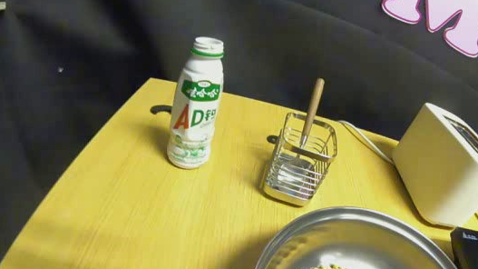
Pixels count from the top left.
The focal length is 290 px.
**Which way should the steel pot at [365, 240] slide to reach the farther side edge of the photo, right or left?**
Left

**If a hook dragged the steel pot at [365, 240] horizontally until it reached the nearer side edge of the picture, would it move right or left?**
Right

